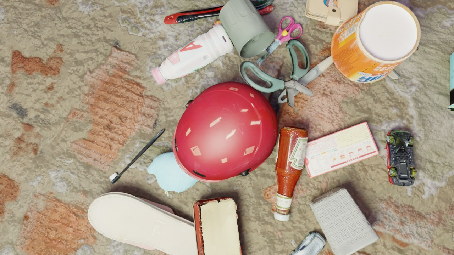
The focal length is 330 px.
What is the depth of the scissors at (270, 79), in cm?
69.8
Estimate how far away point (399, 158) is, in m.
0.67
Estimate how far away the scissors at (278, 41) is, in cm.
76.3
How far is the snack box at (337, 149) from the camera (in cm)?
71.8
